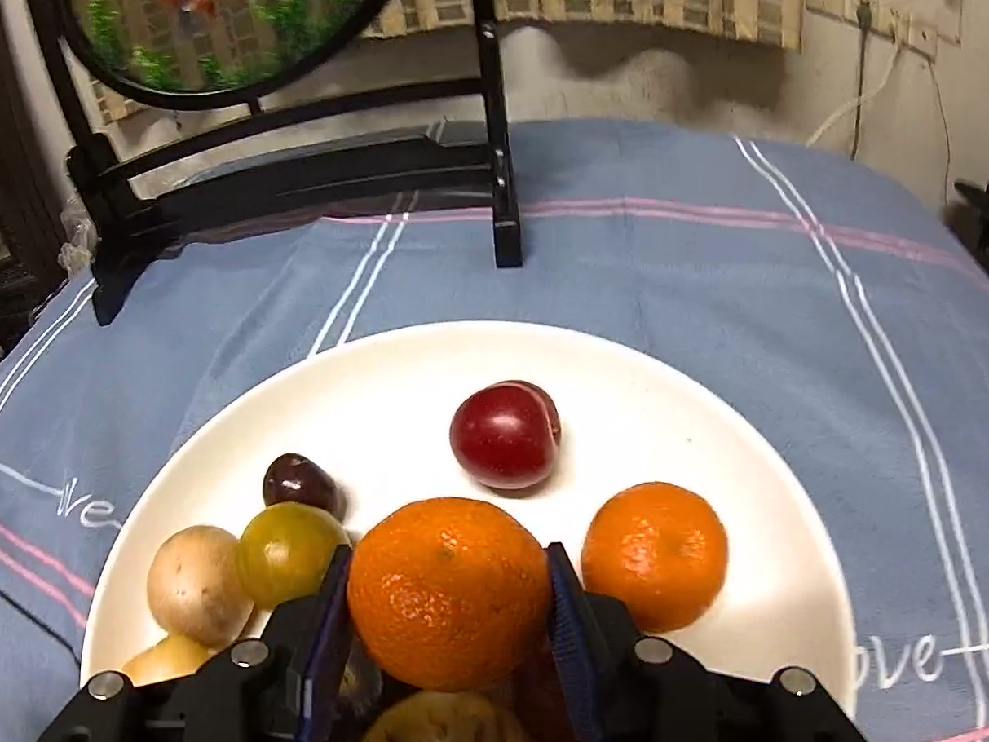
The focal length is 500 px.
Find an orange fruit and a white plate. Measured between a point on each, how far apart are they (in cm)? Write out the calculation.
Orange fruit: pixel (448, 591), depth ≈ 9.3 cm
White plate: pixel (370, 408), depth ≈ 20.6 cm
Offset across the image ≈ 5.2 cm
Depth offset = 20.6 - 9.3 = 11.3 cm
Total distance = √(offset across the image² + depth offset²) = √(5.2² + 11.3²) = 12.4 cm
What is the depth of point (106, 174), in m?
0.313
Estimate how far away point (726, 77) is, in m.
0.653
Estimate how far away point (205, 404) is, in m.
0.245
